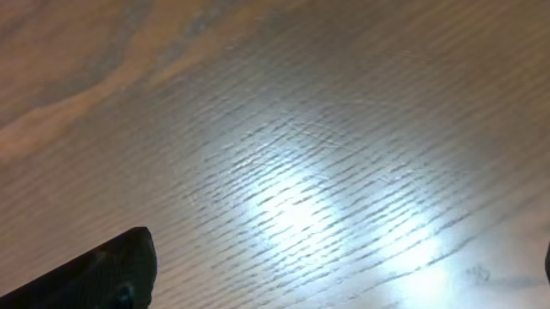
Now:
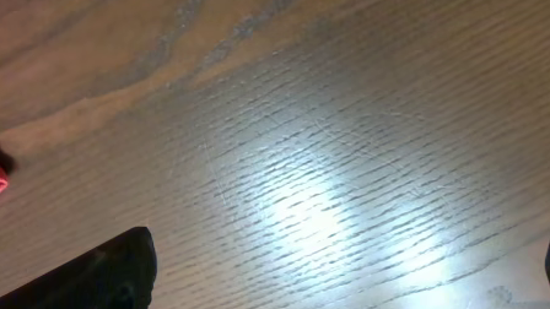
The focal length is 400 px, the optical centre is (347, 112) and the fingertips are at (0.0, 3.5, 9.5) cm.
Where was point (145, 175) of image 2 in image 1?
[108, 183]
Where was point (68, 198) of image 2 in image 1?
[28, 212]
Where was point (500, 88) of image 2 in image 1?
[461, 68]
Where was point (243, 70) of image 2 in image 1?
[200, 68]
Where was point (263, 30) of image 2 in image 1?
[216, 25]
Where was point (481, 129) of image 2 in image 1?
[446, 110]
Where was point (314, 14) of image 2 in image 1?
[267, 5]
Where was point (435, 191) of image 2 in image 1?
[405, 176]
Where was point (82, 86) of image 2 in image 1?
[33, 95]
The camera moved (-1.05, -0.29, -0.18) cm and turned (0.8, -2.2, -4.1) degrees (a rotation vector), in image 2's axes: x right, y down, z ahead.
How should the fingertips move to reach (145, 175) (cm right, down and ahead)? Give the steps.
Match in image 1: (108, 183)
Lens distortion: small
With the camera's turn undone = (108, 183) rotated by (-0.8, 2.2, 4.1) degrees = (123, 171)
Shift in x = 123 - 145 = -22 px
Pixels from centre = 123 - 347 = -224 px
Depth = (focal length * move right - pixels from centre * move ahead) / shift = (400 * (-1.05) - (-224) * (-0.18)) / (-22) = (-420 - 40.32) / (-22) = -460.32 / (-22) = 20.9 cm
Right of the camera = (x - centre x) * depth / focal length = (145 - 347) * 20.9 / 400 = -10.6 cm
Down from the camera = (y - centre y) * depth / focal length = (175 - 112) * 20.9 / 400 = 3.3 cm
Offset = (right, down, depth) - fingertips = (-10.6, 3.3, 20.9) - (0.0, 3.5, 9.5) = (-10.6, -0.2, 11.4) cm
Would closing now pinch that exact spot? no
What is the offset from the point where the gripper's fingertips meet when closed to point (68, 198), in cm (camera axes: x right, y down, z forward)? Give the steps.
Match in image 1: (28, 212)
Lens distortion: small
With the camera's turn undone = (28, 212) rotated by (-0.8, 2.2, 4.1) degrees = (45, 193)
Shift in x = 45 - 68 = -23 px
Pixels from centre = 45 - 347 = -302 px
Depth = (focal length * move right - pixels from centre * move ahead) / shift = (400 * (-1.05) - (-302) * (-0.18)) / (-23) = (-420 - 54.36) / (-23) = -474.36 / (-23) = 20.6 cm
Right of the camera: about -14.6 cm
Down from the camera: about 4.5 cm
Offset = (right, down, depth) - fingertips = (-14.6, 4.5, 20.6) - (0.0, 3.5, 9.5) = (-14.6, 1.0, 11.1) cm
Would closing now pinch that exact spot? no
